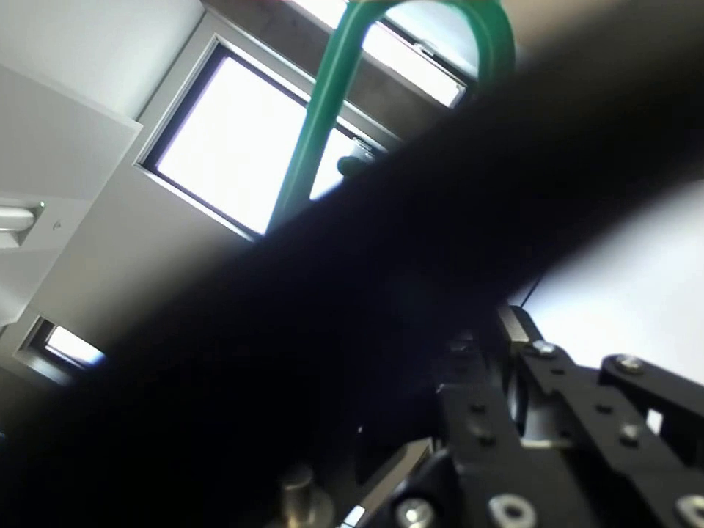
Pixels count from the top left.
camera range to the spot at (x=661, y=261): 1.1 m
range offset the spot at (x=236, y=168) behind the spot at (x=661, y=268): 2.5 m
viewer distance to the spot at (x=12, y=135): 1.6 m
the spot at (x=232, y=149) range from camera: 3.6 m
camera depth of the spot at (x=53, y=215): 2.1 m
